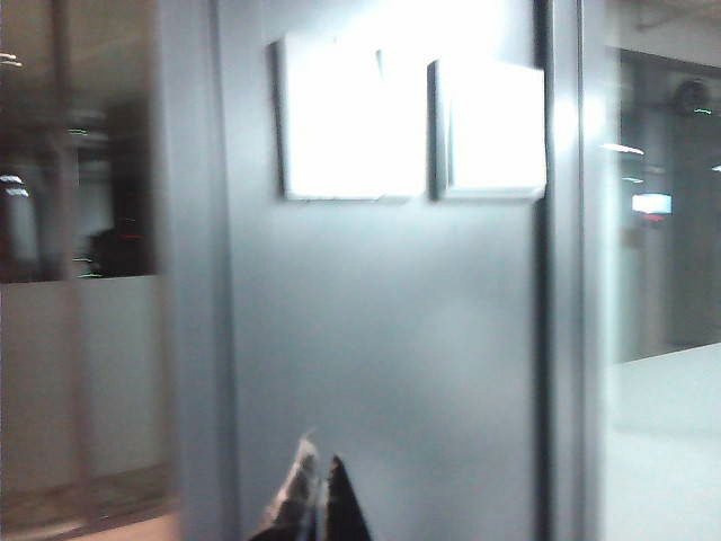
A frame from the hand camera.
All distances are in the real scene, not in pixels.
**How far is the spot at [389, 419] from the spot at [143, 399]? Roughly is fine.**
232 cm

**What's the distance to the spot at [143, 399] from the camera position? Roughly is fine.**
234 cm

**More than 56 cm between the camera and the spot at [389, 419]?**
no

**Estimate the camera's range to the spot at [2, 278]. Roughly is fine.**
208 cm

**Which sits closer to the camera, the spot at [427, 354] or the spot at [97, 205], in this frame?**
the spot at [427, 354]

